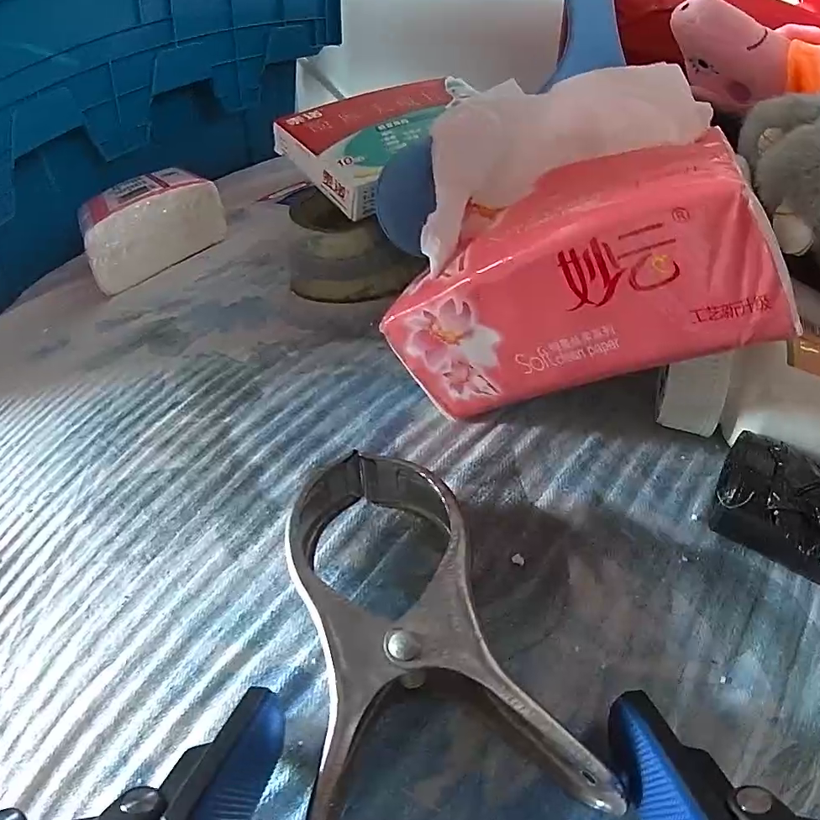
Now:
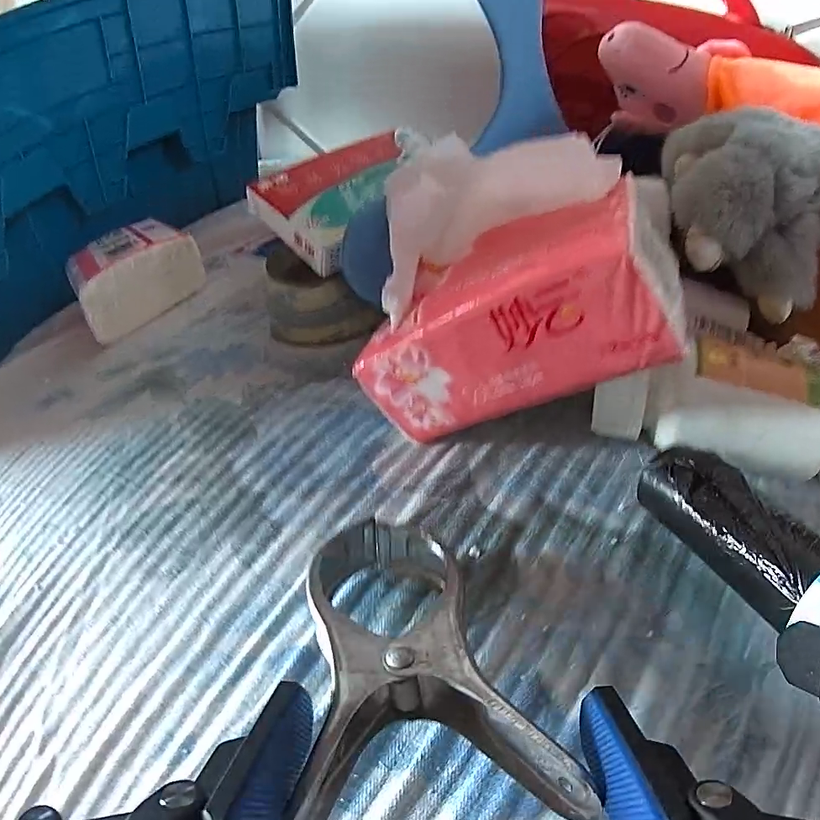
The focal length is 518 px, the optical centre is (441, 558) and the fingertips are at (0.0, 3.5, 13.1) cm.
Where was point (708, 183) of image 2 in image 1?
[802, 158]
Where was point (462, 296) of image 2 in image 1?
[521, 239]
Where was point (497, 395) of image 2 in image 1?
[559, 362]
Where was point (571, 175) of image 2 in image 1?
[656, 113]
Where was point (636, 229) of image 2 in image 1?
[739, 176]
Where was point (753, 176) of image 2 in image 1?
out of view
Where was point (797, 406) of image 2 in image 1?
out of view
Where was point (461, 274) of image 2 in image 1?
[520, 216]
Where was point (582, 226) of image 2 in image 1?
[675, 166]
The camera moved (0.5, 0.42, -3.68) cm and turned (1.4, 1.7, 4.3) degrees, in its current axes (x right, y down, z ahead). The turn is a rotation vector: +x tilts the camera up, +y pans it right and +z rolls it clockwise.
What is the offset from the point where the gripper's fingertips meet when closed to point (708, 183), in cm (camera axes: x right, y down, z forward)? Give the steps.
Match in image 1: (802, 158)
Lens distortion: too large to triangulate
Depth ≈ 16.3 cm
Right of the camera ≈ 12.0 cm
Down from the camera ≈ -16.9 cm
From the fingertips = (right, down, depth) - fingertips = (12.0, -16.9, 16.3) - (0.0, 3.5, 13.1) = (12.0, -20.4, 3.2) cm
Is that point where the fingertips would close? no
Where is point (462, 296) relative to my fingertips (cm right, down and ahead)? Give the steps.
Match in image 1: (521, 239)
Lens distortion: too large to triangulate
Depth ≈ 15.3 cm
Right of the camera ≈ 0.7 cm
Down from the camera ≈ -8.5 cm
From the fingertips = (right, down, depth) - fingertips = (0.7, -8.5, 15.3) - (0.0, 3.5, 13.1) = (0.7, -12.0, 2.2) cm
Is that point where the fingertips would close? no
